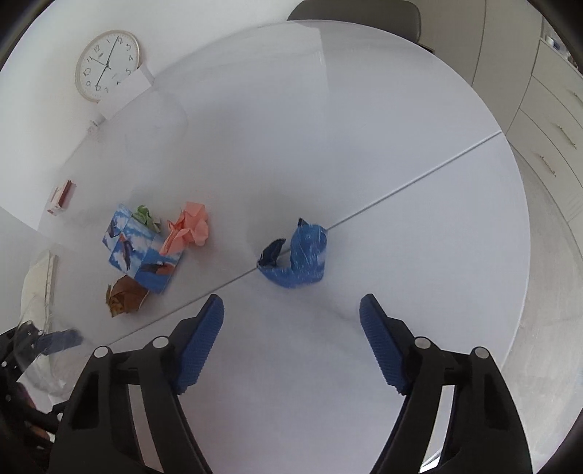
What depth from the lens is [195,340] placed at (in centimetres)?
7.8

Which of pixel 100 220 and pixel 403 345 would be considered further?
pixel 100 220

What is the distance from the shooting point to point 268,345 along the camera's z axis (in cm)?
14.6

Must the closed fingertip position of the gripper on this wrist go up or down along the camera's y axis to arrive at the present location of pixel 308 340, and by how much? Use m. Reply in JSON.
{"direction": "down", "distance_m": 0.031}

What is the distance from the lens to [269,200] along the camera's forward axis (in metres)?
0.191

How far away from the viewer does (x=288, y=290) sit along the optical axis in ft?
0.519

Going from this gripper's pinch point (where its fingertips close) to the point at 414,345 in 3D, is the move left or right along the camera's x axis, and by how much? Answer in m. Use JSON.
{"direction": "right", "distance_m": 0.046}

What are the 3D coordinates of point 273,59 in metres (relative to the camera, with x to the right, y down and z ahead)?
(-0.033, -0.337, 0.317)

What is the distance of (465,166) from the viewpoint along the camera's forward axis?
16.2cm

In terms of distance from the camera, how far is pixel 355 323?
0.457 feet

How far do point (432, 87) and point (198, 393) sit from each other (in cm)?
44.5

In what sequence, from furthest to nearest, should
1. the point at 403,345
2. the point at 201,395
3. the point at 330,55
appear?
the point at 330,55 → the point at 201,395 → the point at 403,345

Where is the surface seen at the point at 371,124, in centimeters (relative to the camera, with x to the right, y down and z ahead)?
(8.4, -12.2, 20.3)

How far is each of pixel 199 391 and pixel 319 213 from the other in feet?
0.578

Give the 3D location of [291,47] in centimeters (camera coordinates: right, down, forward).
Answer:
(0.1, -39.5, 33.3)

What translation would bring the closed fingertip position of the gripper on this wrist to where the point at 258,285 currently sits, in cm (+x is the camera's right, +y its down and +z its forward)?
(-2.5, -0.3, 3.5)

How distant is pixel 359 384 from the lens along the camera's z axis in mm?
122

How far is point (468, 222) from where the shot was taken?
0.472 feet

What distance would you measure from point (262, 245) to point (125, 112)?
620 mm

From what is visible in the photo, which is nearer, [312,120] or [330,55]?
[312,120]

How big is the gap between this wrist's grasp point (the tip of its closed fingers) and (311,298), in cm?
2.7

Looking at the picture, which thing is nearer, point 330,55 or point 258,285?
point 258,285

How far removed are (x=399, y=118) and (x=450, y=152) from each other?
68 millimetres

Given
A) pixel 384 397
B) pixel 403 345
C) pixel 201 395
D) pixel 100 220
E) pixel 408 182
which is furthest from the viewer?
pixel 100 220

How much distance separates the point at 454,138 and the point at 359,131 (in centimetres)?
11.2

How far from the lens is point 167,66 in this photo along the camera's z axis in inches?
18.92

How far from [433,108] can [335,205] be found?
0.194 m
